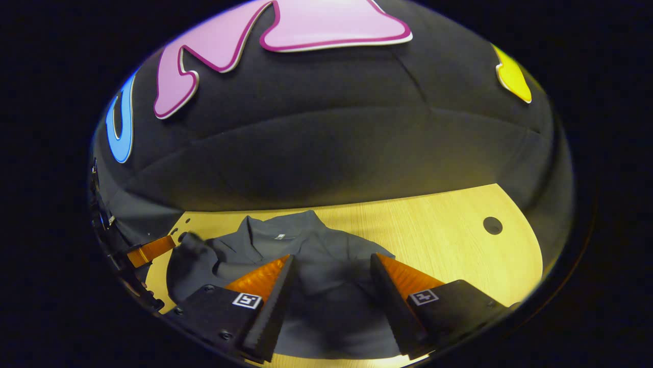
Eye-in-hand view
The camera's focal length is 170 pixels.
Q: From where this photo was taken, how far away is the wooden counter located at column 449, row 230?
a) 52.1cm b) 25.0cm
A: b)
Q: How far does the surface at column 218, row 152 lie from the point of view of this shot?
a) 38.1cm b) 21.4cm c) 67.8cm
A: b)
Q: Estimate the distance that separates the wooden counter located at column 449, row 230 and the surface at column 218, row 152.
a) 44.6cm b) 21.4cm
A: a)
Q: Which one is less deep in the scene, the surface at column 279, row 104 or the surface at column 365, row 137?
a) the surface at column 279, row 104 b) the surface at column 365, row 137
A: a)
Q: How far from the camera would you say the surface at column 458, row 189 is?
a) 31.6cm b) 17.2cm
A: a)
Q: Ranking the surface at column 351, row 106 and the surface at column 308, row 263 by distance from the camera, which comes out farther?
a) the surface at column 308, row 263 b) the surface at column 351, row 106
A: a)
